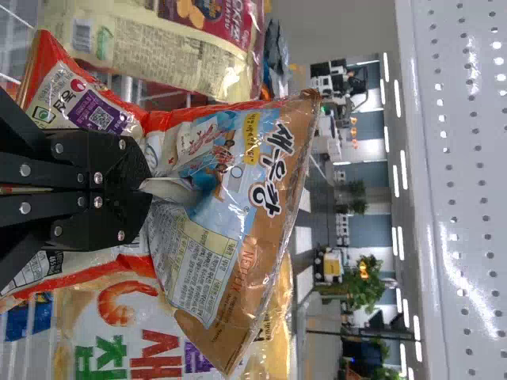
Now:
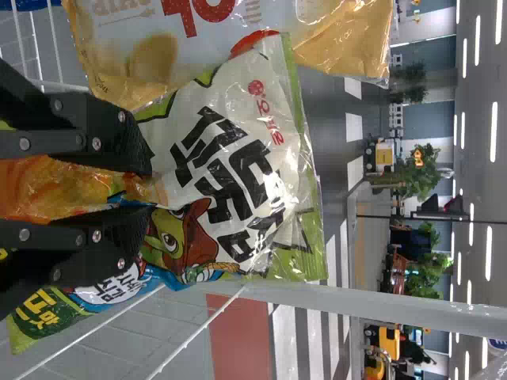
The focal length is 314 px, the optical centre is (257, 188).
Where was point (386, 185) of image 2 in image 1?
[334, 296]
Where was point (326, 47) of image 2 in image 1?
out of view
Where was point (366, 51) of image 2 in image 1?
out of view
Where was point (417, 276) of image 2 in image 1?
out of view
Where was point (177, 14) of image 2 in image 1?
out of view
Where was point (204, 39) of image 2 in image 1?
out of view
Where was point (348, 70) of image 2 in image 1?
out of view
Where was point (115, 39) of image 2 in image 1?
out of view
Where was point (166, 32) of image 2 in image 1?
out of view
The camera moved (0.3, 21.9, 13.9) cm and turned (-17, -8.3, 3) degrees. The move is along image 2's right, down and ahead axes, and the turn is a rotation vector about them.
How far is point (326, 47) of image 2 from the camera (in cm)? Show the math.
Match in image 1: out of view, so can't triangulate
Depth ≈ 19.8 cm
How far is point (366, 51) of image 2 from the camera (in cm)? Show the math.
Match in image 1: out of view, so can't triangulate
Depth ≈ 20.1 cm
